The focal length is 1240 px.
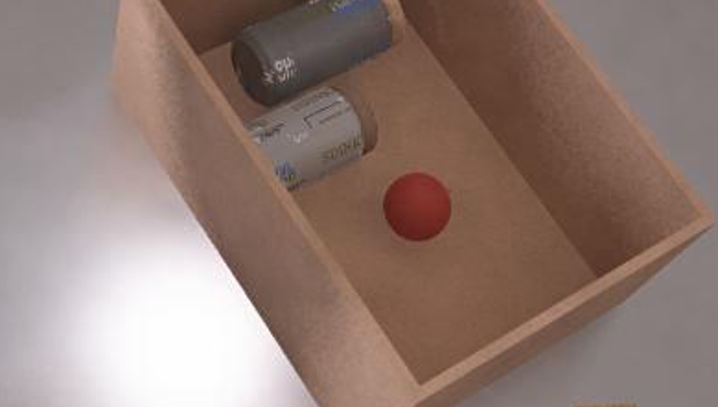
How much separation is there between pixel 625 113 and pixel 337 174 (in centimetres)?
25.8

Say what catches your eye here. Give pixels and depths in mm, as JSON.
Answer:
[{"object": "jar", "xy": [315, 135], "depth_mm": 1046}]

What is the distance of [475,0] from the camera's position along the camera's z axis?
110.9 centimetres

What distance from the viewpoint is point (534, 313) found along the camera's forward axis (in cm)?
110.2

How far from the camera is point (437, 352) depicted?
3.483ft

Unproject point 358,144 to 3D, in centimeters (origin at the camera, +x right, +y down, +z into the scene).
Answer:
(-0.1, -5.0, 107.0)

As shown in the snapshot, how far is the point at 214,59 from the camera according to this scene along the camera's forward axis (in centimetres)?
113.8

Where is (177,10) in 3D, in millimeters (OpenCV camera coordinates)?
(-152, -161, 1042)

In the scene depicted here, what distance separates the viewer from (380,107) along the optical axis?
1.159 m

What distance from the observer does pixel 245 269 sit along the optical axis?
1019 millimetres

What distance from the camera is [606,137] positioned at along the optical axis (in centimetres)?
104.1

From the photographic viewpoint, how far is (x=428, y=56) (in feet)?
3.933
